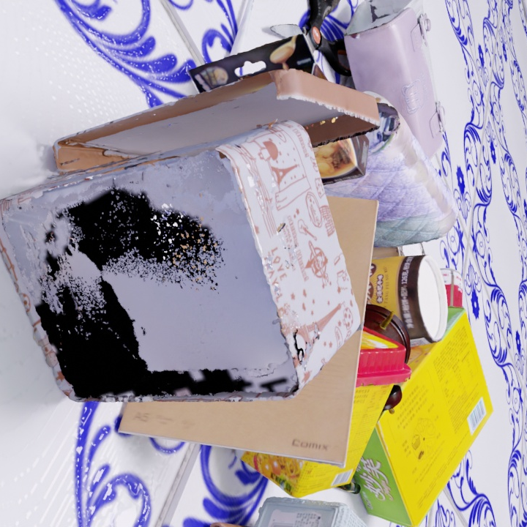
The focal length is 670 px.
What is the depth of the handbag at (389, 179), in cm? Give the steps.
Edges: (370, 93), (439, 238)
Actual size: about 17.1 cm
Size in pixels = sqrt((439 - 370)^2 + (238 - 93)^2) = 161 px
Depth = focal length * actual size / size in pixels = 670 * 17.1 / 161 = 71.2 cm
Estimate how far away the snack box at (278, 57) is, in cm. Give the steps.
Edges: (249, 49), (332, 183)
Actual size: about 13.2 cm
Size in pixels = sqrt((332 - 249)^2 + (183 - 49)^2) = 158 px
Depth = focal length * actual size / size in pixels = 670 * 13.2 / 158 = 56.0 cm
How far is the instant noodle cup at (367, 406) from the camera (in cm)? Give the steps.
Edges: (404, 348), (272, 482)
Actual size: about 15.1 cm
Size in pixels = sqrt((404 - 272)^2 + (482 - 348)^2) = 188 px
Depth = focal length * actual size / size in pixels = 670 * 15.1 / 188 = 53.8 cm
